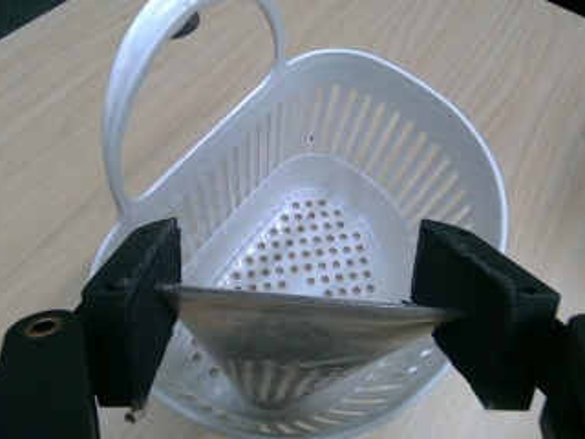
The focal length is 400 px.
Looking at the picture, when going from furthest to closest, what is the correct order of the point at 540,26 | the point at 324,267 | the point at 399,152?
1. the point at 540,26
2. the point at 324,267
3. the point at 399,152

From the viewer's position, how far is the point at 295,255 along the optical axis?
0.782 feet

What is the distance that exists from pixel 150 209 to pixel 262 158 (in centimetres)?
7.9

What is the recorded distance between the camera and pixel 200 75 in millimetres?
302

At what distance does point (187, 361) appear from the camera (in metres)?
0.202

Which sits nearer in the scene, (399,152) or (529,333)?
(529,333)

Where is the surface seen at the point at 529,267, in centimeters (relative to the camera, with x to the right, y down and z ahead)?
(14.6, 3.0, 25.6)

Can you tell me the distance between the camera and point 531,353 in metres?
0.072

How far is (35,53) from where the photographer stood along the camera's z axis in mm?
296

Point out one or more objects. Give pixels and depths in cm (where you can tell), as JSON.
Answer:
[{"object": "white basket", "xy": [432, 165], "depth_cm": 19.0}, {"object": "metal cup", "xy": [291, 341]}]

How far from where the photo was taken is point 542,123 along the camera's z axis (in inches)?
12.36

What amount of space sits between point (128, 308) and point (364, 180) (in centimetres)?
18.5

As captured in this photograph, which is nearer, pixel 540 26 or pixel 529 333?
pixel 529 333

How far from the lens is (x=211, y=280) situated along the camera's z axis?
223 mm

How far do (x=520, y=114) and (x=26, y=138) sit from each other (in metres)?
0.363

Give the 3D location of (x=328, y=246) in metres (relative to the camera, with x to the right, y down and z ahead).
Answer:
(0.021, 0.016, 0.243)

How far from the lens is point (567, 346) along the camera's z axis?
0.219 feet

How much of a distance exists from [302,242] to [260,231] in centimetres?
2.7
